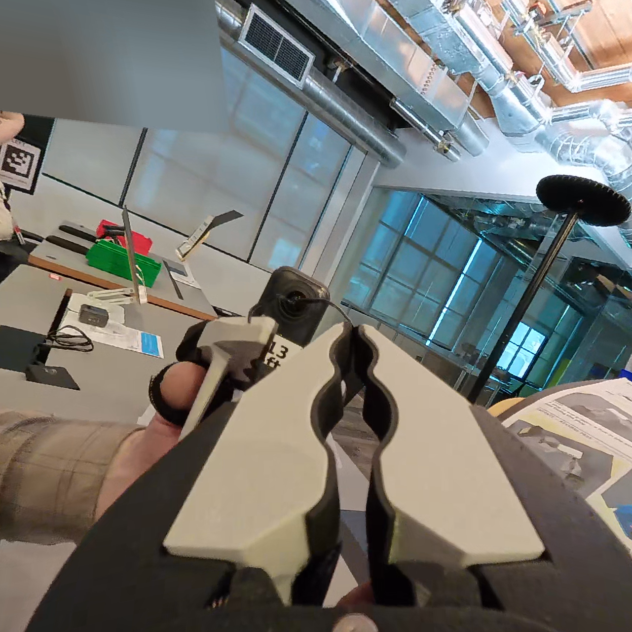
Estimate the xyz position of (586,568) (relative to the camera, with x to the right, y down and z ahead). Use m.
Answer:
(0.042, 0.039, 0.053)

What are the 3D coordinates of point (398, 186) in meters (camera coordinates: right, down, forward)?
(1.056, -1.519, 5.083)

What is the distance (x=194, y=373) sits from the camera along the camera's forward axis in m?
0.21

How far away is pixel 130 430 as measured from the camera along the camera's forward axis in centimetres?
28.5

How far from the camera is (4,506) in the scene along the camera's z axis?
0.28m

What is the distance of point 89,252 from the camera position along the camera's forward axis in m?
1.91

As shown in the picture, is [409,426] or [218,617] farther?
[409,426]

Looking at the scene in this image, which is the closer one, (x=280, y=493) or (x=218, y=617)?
(x=218, y=617)

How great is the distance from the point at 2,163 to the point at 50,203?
6.905 ft

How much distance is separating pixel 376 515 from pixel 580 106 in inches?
139.12

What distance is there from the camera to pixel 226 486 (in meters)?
0.07

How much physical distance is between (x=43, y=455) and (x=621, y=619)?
343 millimetres

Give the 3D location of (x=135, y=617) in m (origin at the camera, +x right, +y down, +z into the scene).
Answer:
(-0.025, 0.042, 0.052)

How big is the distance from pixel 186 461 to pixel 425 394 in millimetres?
56

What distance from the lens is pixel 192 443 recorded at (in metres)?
0.08

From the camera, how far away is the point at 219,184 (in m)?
5.23

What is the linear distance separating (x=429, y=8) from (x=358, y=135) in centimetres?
235.3

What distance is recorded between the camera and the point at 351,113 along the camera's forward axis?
4.77m

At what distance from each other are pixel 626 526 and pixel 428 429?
0.42 metres

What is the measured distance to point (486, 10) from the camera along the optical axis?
2.67 metres
